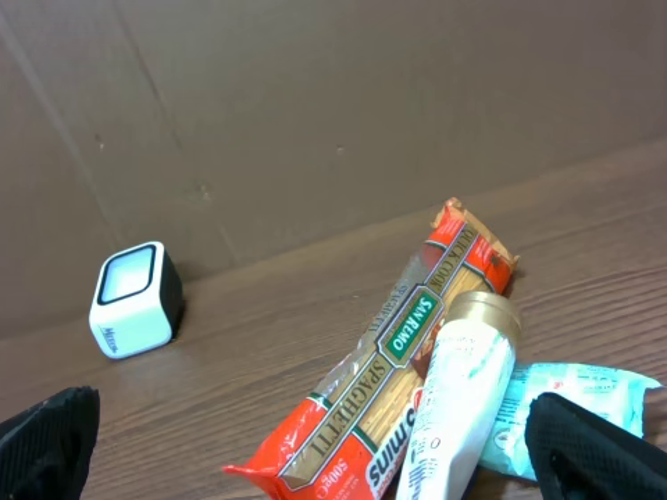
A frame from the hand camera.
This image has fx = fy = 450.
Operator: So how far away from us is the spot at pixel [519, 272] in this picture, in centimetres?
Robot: Looks like 42.7 cm.
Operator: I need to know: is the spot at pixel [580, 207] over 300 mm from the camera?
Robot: yes
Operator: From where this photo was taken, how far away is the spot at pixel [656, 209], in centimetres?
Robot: Its depth is about 44.9 cm.
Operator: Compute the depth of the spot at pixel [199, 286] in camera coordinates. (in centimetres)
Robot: Looks like 62.8 cm.
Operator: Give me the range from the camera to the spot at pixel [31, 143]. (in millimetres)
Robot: Somewhere near 572 mm.
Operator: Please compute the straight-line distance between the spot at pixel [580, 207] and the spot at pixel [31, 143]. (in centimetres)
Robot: Somewhere around 67.6 cm.
